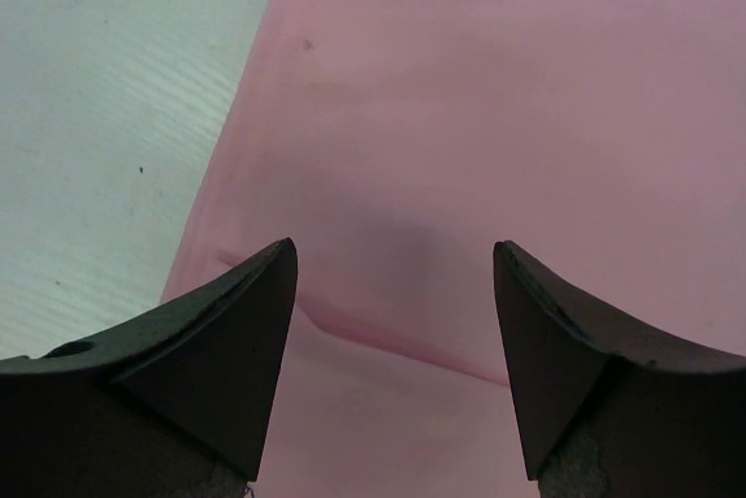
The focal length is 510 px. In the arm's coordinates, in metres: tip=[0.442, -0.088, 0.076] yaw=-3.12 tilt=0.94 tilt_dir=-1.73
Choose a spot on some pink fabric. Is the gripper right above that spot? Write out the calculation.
Pink fabric: pixel (569, 65)
Where the gripper would land: (368, 239)
Offset right in the image ≈ 0.088 m
Offset up in the image ≈ 0.075 m
Image right, in the arm's axes = (cos(yaw), sin(yaw)) = (cos(-3.12), sin(-3.12)) = (-1.000, -0.022)
Image up, in the arm's axes = (-sin(yaw), cos(yaw)) = (0.022, -1.000)
Move = offset right * image right + offset up * image up = 0.088 * (-1.000, -0.022) + 0.075 * (0.022, -1.000) = (-0.086, -0.077) m
New position = tip + move = (0.442, -0.088) + (-0.086, -0.077) = (0.356, -0.165) m
Distance to move = sqrt((-0.086)^2 + (-0.077)^2) = 0.115 m
Lined up (within 0.02 m)? 0.115 >= 0.02, so no
